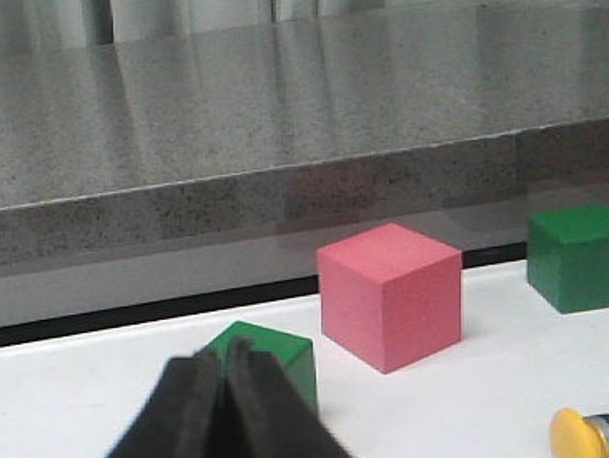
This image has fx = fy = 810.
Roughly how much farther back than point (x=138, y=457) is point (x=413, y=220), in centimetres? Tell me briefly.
About 48 centimeters further away.

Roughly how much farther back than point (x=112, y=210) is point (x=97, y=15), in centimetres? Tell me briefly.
About 57 centimeters further away.

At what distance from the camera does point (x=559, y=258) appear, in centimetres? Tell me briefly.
About 51 centimeters.

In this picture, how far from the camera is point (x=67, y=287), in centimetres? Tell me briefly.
54 centimeters, roughly.

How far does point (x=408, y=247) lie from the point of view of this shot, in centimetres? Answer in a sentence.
Point (x=408, y=247) sits about 49 centimeters away.

